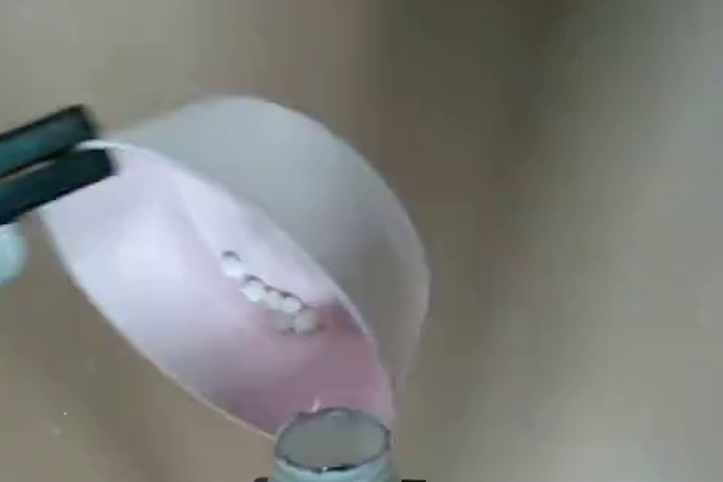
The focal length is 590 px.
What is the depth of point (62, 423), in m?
0.561
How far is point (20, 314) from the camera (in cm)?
52.7
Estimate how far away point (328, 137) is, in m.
0.183
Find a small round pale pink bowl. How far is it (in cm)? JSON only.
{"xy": [225, 176], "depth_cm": 15.2}
